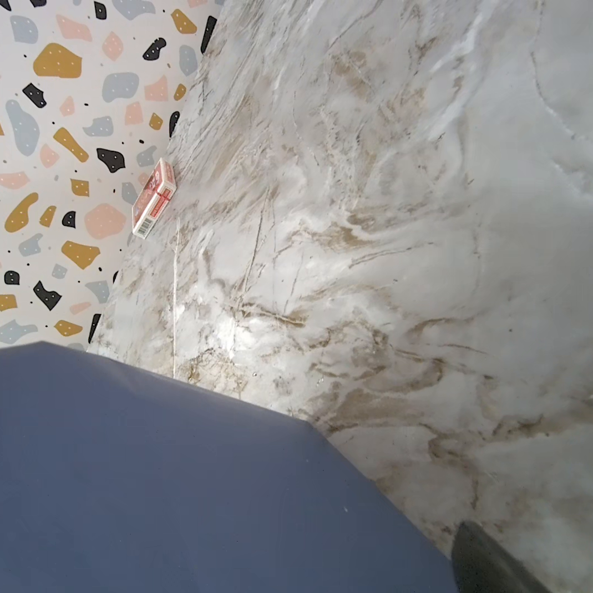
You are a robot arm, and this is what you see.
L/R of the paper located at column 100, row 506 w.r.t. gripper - left
